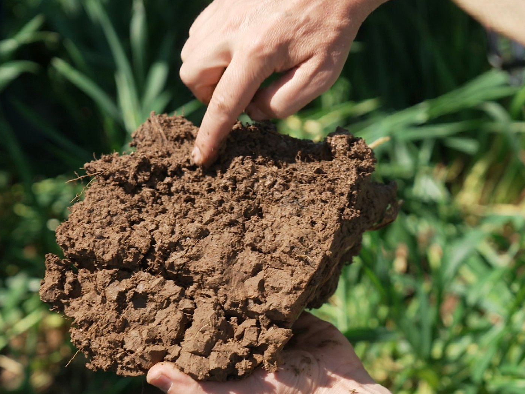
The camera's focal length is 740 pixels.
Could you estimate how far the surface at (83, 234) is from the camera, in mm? Somewhere near 426 millimetres.
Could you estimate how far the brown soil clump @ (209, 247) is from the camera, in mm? Somewhere near 427 millimetres.
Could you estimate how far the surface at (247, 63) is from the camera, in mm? Somewhere near 422 millimetres.
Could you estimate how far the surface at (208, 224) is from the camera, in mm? Somewhere near 436 millimetres.
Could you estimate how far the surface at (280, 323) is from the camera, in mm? Somewhere near 427 millimetres.
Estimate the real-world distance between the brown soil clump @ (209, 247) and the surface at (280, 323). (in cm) ~6.0 centimetres
